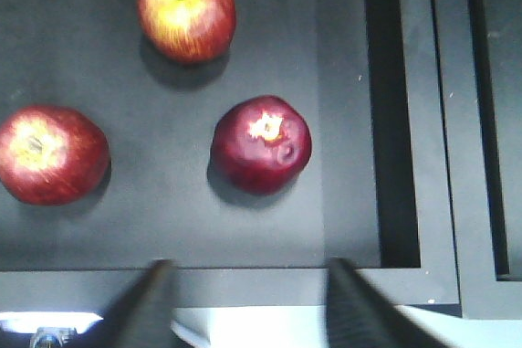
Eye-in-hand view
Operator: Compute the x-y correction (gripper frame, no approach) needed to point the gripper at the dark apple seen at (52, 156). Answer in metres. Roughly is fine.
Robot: 0.13m left and 0.02m down
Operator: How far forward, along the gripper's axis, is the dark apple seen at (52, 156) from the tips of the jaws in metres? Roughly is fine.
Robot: approx. 0.18m
